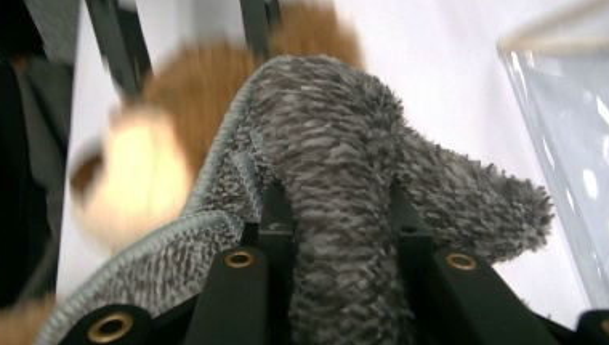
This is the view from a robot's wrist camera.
in the picture how much farther away pixel (600, 109) is than pixel (367, 211)
(in cm) Something like 19.5 cm.
farther from camera: pixel (342, 220) than pixel (137, 85)? Answer yes or no. No.
Compared to pixel (552, 164), how much farther from the lens is pixel (37, 16)? (in cm) Roughly 78.7 cm.
How much distance separates the camera from pixel (391, 61)? (in cm) It's about 26.5 cm away.
